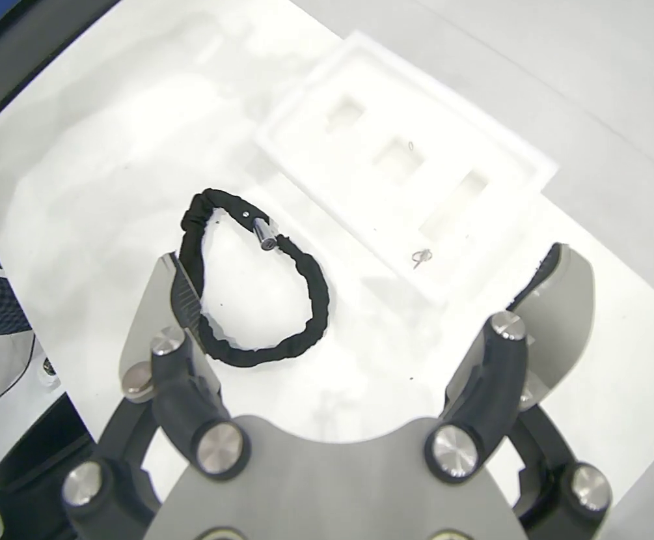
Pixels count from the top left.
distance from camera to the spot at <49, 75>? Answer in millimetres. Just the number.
494

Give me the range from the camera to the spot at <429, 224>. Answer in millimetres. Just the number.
331

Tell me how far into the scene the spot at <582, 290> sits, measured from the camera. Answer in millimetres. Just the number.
82

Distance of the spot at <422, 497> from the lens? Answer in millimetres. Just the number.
56

